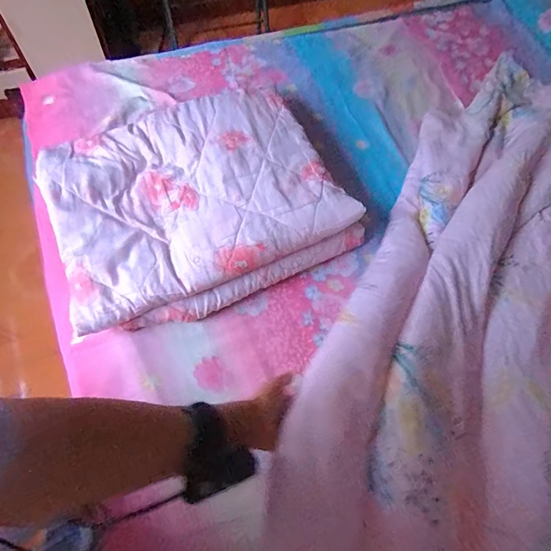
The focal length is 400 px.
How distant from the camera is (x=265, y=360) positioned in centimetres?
75.9

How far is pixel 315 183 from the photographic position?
31.01 inches

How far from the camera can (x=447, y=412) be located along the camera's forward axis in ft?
1.825

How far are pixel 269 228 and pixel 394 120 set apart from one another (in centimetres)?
52.1

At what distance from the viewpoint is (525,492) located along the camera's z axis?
0.531 m

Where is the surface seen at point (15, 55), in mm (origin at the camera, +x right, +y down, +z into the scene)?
(-937, -791, 1431)

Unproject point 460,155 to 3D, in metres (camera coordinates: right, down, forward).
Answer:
(0.425, -0.276, 0.911)

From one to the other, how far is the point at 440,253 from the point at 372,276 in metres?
0.166

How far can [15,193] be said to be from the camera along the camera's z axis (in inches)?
66.39

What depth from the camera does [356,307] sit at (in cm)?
63.0

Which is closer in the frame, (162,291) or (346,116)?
(162,291)

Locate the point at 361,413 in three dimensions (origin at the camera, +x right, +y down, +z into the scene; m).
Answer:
(0.111, 0.178, 0.512)

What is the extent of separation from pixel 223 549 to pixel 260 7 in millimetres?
2021

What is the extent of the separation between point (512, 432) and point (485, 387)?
0.238 ft

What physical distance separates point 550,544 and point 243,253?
592 mm

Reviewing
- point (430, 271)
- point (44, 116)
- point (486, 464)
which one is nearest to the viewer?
point (486, 464)

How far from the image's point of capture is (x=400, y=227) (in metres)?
0.816

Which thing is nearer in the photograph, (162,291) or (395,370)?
(395,370)

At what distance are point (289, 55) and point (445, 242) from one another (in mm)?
701

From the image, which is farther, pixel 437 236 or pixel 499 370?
pixel 437 236

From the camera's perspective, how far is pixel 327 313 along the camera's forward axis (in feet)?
2.640

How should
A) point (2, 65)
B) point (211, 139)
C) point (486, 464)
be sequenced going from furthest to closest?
point (2, 65) > point (211, 139) > point (486, 464)

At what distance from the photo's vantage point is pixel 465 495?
0.494 meters
